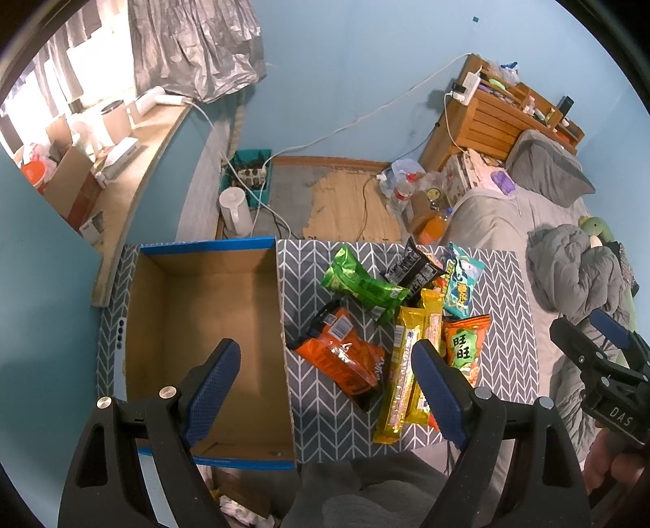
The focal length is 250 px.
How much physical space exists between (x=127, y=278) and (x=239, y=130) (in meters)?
0.976

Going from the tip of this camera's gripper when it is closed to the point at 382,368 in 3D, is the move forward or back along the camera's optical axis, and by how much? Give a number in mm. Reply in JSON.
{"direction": "forward", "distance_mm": 218}

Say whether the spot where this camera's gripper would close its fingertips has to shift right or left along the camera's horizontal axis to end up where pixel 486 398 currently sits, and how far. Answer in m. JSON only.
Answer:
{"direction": "right", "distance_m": 0.057}

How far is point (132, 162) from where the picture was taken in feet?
1.527

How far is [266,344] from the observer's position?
377mm

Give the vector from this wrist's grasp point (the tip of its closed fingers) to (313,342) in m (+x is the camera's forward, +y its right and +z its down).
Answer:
(0.187, -0.012, 0.055)

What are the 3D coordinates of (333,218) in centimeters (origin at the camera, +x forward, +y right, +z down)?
(132.6, 5.5, -29.9)

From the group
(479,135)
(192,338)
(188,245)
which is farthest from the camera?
(479,135)

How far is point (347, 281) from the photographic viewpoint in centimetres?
38.5

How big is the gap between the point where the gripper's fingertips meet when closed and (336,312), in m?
0.205

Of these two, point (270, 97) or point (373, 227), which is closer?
point (270, 97)

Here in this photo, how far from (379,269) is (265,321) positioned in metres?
0.225

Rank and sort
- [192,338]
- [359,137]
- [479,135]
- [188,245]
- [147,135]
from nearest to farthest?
[188,245] < [192,338] < [147,135] < [479,135] < [359,137]

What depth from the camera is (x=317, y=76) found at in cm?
90.2

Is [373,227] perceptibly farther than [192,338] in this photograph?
Yes

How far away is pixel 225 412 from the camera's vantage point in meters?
0.324

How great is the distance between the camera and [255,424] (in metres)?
0.323

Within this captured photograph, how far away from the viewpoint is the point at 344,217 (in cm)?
133.9

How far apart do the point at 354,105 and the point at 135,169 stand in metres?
1.070

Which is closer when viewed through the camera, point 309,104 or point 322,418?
point 322,418

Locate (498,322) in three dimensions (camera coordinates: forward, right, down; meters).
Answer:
(0.435, 0.379, 0.107)

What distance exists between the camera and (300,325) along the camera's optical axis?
40.0cm

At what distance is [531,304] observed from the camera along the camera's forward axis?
29.05 inches

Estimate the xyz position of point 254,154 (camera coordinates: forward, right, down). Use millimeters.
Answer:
(1316, -407, -708)

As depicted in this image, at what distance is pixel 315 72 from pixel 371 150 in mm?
616

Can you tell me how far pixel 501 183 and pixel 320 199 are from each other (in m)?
1.003

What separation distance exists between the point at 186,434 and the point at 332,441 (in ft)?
1.147
